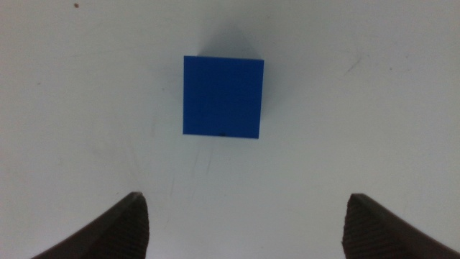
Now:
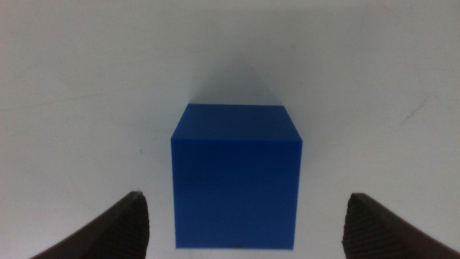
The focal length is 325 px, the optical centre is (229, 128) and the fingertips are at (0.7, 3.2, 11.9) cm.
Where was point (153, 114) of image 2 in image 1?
[173, 62]
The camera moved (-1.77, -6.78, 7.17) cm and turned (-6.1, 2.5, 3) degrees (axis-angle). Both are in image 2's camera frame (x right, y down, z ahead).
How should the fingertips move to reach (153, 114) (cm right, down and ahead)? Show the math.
In image 1: (173, 62)
Lens distortion: small
With the camera's turn undone = (173, 62) rotated by (6.1, -2.5, -3) degrees = (152, 28)
Parallax in y = 28 - 114 = -86 px
Pixels from centre = 28 - 128 = -100 px
Depth = (focal length * move down - pixels from centre * move ahead) / parallax = (325 * (-6.78) - (-100) * 7.17) / (-86) = (-2203.5 - (-717)) / (-86) = -1486.5 / (-86) = 17.3 cm
Right of the camera = (x - centre x) * depth / focal length = (153 - 229) * 17.3 / 325 = -4.0 cm
Down from the camera = (y - centre y) * depth / focal length = (114 - 128) * 17.3 / 325 = -0.7 cm
Offset = (right, down, depth) - fingertips = (-4.0, -0.7, 17.3) - (0.7, 3.2, 11.9) = (-4.7, -3.9, 5.4) cm
Would closing now pinch that exact spot? no
